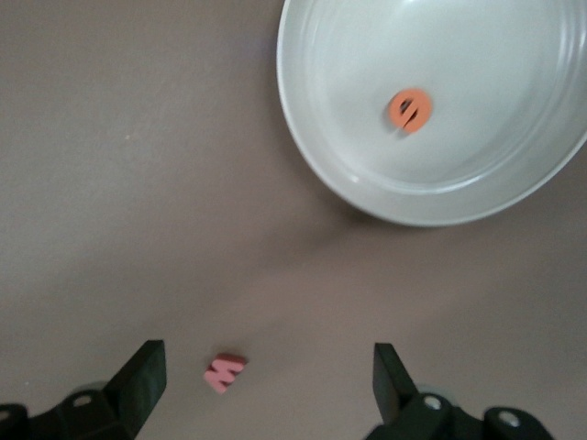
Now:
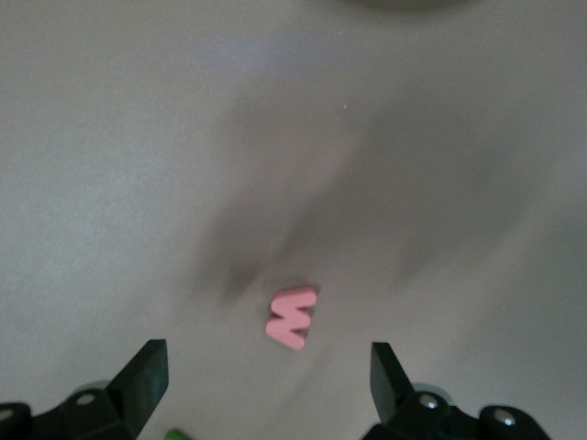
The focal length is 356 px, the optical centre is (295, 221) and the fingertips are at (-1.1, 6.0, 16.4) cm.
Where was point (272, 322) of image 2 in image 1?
[209, 372]
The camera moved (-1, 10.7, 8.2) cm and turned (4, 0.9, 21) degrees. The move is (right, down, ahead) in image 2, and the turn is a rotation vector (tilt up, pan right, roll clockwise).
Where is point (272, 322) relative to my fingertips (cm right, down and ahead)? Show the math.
Match in image 1: (209, 372)
Lens distortion: small
With the camera's turn undone = (209, 372) rotated by (-4, -0.9, -21) degrees = (267, 425)
Disparity in y = 425 - 322 = 103 px
Pixels from centre = 425 - 221 = 204 px
Depth = (focal length × move down - pixels from centre × move ahead) / disparity = (356 × 10.7 - 204 × 8.2) / 103 = (3809.2 - 1672.8) / 103 = 2136.4 / 103 = 20.7 cm
Right of the camera = (x - centre x) × depth / focal length = (272 - 295) × 20.7 / 356 = -1.3 cm
Down from the camera = (y - centre y) × depth / focal length = (322 - 221) × 20.7 / 356 = 5.9 cm
From the fingertips = (right, down, depth) - fingertips = (-1.3, 5.9, 20.7) - (-1.1, 6.0, 16.4) = (-0.2, -0.1, 4.3) cm
Between the fingers? no
